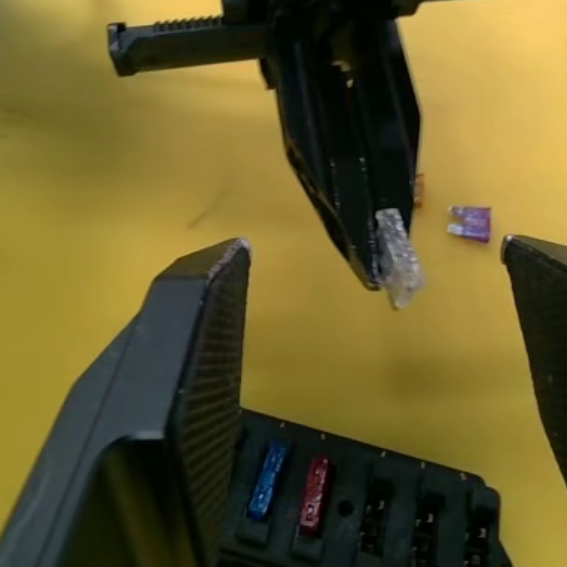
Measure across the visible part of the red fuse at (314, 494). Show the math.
Actual size ≈ 2.0 cm
Edge pixels: (308, 535), (320, 457)
Apparent size = √((320 − 308)² + (535 − 457)²) = 79 px
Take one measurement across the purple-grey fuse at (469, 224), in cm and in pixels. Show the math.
Actual size ≈ 1.9 cm
Edge pixels: (448, 224), (491, 224)
Apparent size = 491 − 448 = 43 px
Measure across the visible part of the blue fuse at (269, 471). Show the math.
Actual size ≈ 2.1 cm
Edge pixels: (254, 519), (279, 443)
Apparent size = √((279 − 254)² + (519 − 443)²) = 80 px
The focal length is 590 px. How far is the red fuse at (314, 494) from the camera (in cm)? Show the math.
Depth = focal length × actual size ÷ apparent size = 590 × 2.0 ÷ 79 = 14.9 cm
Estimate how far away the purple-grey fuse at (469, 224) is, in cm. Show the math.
Depth = focal length × actual size ÷ apparent size = 590 × 1.9 ÷ 43 = 26.1 cm
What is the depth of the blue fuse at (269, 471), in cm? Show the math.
Depth = focal length × actual size ÷ apparent size = 590 × 2.1 ÷ 80 = 15.5 cm
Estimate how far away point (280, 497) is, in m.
0.164
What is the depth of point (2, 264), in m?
0.216
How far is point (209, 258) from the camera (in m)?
0.085
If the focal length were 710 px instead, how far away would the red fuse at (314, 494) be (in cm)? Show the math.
Depth = focal length × actual size ÷ apparent size = 710 × 2.0 ÷ 79 = 18.0 cm
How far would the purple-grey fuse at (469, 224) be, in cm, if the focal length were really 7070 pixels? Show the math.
Depth = focal length × actual size ÷ apparent size = 7070 × 1.9 ÷ 43 = 312.4 cm
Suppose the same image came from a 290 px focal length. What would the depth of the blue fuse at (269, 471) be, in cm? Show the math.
Depth = focal length × actual size ÷ apparent size = 290 × 2.1 ÷ 80 = 7.6 cm
